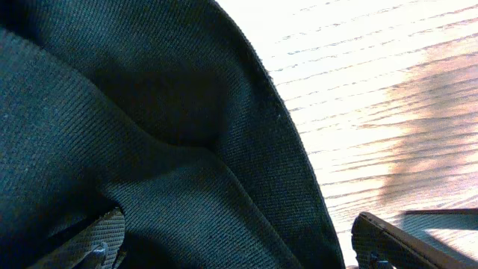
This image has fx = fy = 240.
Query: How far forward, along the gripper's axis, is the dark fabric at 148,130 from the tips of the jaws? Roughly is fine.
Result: 4 centimeters
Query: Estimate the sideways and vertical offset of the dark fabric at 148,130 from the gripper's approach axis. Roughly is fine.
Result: 4 centimeters to the left, then 2 centimeters up
